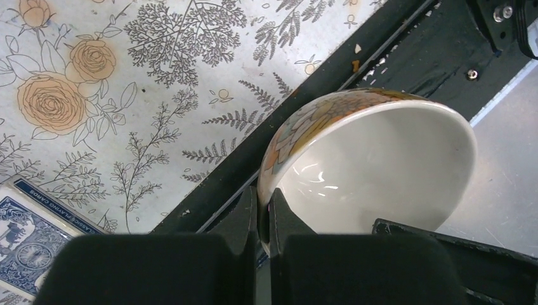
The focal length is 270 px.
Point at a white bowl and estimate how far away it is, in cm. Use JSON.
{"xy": [370, 157], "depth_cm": 17.9}
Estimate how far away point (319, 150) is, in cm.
18.1
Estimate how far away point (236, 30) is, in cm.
20.0
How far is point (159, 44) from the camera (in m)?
0.190
